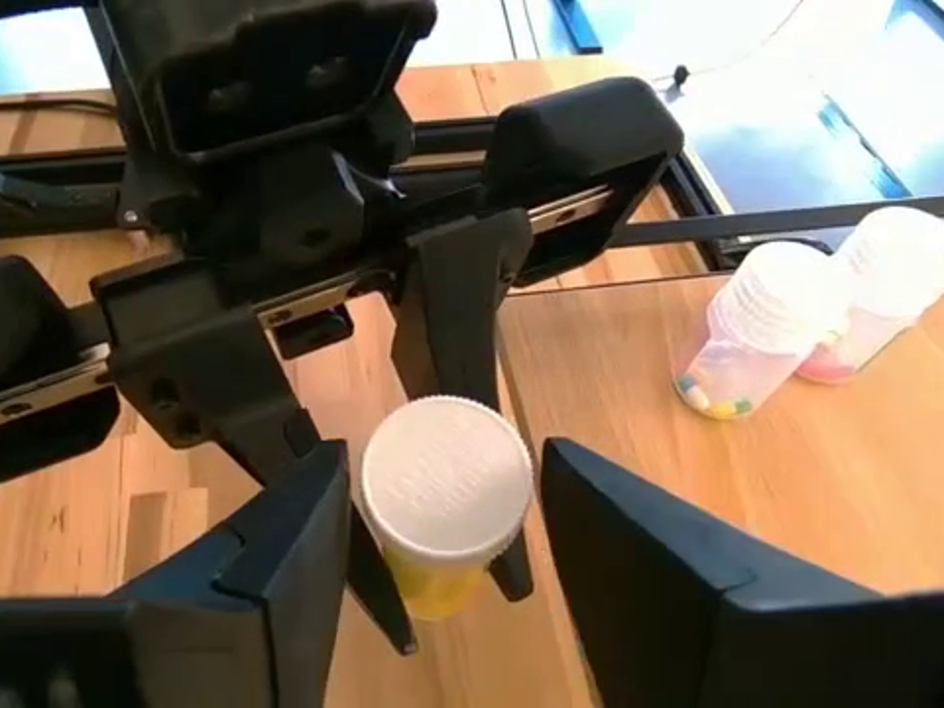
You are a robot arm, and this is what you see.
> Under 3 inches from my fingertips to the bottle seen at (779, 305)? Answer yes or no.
no
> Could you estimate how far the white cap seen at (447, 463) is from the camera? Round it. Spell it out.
four inches
